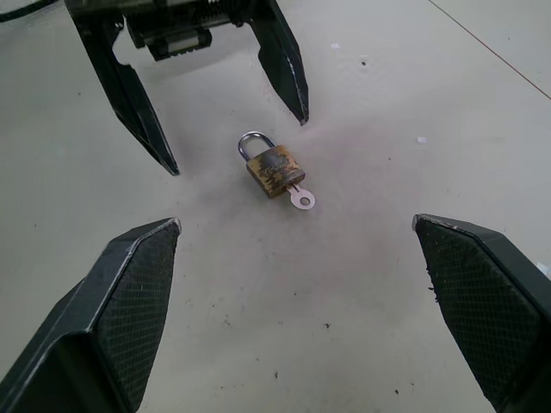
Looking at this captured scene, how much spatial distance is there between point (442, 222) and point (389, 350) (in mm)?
68

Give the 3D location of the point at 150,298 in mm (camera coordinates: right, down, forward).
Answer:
(-27, 21, 77)

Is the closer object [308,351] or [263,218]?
[308,351]

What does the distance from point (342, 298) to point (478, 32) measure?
0.232 meters

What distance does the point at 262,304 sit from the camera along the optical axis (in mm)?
156

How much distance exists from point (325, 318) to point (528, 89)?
209mm

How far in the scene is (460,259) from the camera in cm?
8.0

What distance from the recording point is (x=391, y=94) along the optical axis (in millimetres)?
220

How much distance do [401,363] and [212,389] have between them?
7.3 centimetres

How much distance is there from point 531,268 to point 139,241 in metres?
0.081

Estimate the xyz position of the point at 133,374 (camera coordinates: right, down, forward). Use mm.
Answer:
(-27, 34, 67)

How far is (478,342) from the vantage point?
0.072 m

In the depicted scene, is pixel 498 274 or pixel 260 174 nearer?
pixel 498 274

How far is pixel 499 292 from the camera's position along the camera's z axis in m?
0.066

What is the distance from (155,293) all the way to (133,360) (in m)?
0.016

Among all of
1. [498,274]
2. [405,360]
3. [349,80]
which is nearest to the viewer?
[498,274]

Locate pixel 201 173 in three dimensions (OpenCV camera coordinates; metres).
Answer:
(-0.039, -0.018, 0.190)

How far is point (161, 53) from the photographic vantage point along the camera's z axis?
16.2 cm

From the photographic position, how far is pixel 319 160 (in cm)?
19.5

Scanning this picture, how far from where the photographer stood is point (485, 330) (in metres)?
0.070

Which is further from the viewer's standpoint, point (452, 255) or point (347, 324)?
point (347, 324)

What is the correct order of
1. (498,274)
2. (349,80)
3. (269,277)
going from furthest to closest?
1. (349,80)
2. (269,277)
3. (498,274)

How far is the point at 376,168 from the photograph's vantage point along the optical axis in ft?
0.633
